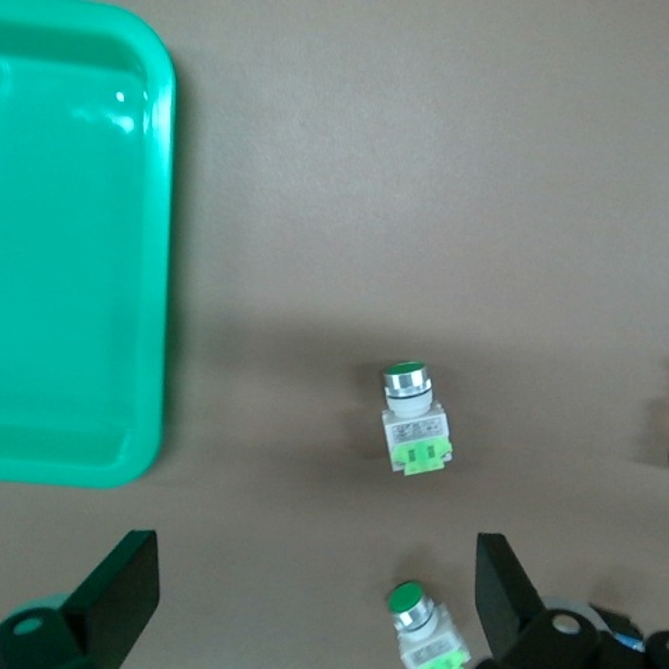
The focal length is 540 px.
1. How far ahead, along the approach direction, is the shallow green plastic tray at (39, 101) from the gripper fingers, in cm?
roughly 15.7 centimeters
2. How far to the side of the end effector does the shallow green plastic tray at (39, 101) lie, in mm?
left by 168 millimeters
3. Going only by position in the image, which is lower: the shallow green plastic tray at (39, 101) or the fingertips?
the fingertips
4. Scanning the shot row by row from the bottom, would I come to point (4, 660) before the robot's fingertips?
yes
